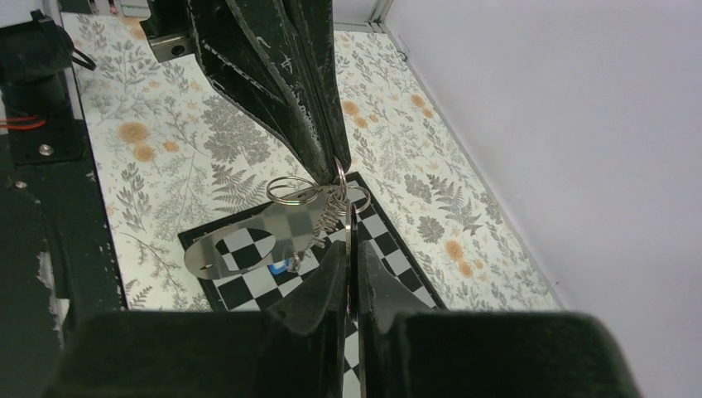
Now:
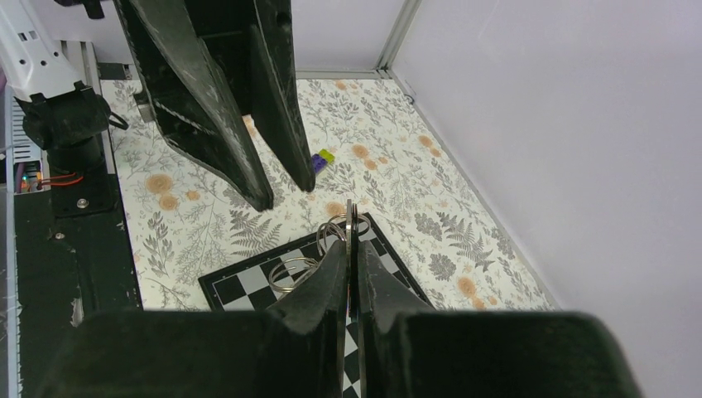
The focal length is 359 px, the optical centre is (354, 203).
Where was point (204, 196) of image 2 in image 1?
[183, 148]
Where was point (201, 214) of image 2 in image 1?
[180, 167]
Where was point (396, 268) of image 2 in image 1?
[384, 229]
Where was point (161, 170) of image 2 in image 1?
[135, 118]
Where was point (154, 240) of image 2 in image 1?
[129, 192]
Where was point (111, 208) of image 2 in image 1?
[79, 157]
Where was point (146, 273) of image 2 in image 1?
[121, 227]
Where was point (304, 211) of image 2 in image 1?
[290, 168]
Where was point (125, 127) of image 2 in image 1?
[93, 68]
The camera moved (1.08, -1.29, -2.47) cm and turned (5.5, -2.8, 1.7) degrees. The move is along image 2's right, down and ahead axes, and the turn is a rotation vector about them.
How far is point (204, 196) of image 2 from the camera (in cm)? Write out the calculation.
Match in image 1: (183, 148)
Lens distortion: small
With the camera's turn undone = (183, 148) rotated by (-5.5, 2.8, -1.7) degrees = (205, 188)
Shift in y = 188 - 196 = -8 px, too small to triangulate
Depth ~ 59.6 cm
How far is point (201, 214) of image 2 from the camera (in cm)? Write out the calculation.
Match in image 1: (180, 167)
Lens distortion: small
With the camera's turn undone = (180, 167) rotated by (-5.5, 2.8, -1.7) degrees = (201, 207)
Shift in y = 207 - 214 = -7 px, too small to triangulate
Depth ~ 57.7 cm
